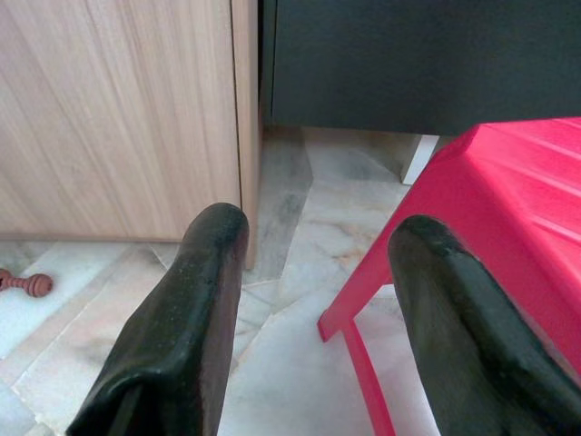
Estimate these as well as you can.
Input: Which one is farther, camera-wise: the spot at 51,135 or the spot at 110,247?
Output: the spot at 110,247
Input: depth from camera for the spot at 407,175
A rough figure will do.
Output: about 90 cm
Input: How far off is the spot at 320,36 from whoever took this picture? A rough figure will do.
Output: about 54 cm
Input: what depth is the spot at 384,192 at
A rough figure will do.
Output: about 91 cm
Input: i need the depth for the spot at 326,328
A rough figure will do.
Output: about 63 cm
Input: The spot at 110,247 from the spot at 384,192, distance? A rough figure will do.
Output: about 62 cm
